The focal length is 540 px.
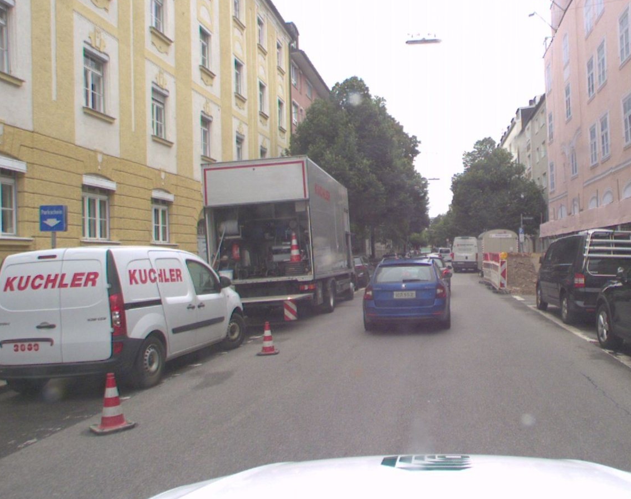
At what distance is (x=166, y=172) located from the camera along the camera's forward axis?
21272 mm

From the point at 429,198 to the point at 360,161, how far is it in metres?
16.1

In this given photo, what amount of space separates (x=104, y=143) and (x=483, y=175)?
111 feet

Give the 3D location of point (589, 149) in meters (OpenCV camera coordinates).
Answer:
(14.34, -5.17, 26.16)

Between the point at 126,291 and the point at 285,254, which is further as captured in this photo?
the point at 285,254

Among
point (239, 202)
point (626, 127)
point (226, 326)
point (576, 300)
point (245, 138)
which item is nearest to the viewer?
point (226, 326)

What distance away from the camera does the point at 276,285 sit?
14057mm

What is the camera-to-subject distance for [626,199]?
751 inches

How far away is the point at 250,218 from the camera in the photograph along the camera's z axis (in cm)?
1577

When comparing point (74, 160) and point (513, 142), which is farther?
point (513, 142)

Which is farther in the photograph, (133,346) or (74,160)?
(74,160)

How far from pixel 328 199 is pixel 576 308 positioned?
20.3ft

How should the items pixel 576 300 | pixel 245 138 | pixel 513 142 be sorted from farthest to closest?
pixel 513 142 > pixel 245 138 > pixel 576 300

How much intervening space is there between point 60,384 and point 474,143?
45647 mm

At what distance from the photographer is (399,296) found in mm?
9958

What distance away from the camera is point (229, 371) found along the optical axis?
7.68 metres

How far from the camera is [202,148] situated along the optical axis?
81.2 ft

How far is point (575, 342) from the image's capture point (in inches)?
324

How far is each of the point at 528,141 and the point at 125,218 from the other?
4443 centimetres

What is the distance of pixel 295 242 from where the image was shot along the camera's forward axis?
13293mm

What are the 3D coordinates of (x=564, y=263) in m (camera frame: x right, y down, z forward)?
(5.50, 0.31, 11.11)

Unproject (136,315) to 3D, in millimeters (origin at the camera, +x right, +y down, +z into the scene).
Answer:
(-2070, 780, 7047)

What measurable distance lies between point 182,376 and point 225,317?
1.80 m
